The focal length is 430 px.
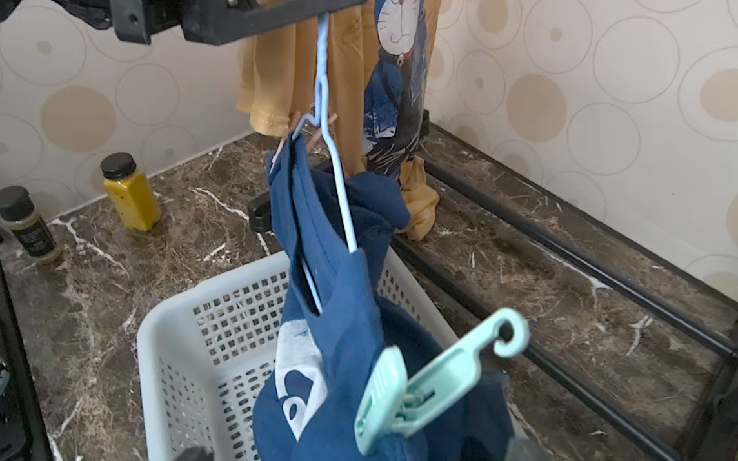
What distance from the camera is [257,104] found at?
0.29 m

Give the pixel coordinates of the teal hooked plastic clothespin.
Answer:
(425, 383)

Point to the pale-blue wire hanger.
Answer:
(325, 55)

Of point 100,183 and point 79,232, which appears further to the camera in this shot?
point 100,183

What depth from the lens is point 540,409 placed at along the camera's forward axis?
0.47 meters

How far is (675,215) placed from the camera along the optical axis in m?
0.61

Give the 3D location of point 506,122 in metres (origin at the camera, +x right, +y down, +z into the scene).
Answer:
(0.239, -0.177, 0.754)

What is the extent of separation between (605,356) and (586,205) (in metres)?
0.27

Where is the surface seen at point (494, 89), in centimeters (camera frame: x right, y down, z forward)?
(21.6, -22.8, 74.6)

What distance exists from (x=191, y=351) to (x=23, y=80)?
0.47 metres

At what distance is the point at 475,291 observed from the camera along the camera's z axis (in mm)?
573

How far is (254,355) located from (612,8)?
0.60 metres

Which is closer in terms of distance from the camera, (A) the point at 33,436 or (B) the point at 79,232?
(A) the point at 33,436

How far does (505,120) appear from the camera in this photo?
75.5 cm

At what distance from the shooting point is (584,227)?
65.4cm

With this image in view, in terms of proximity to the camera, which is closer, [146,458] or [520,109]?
[146,458]

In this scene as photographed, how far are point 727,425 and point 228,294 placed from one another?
49.7 centimetres

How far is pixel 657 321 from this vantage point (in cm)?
54.2

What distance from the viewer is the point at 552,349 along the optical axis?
51.6cm
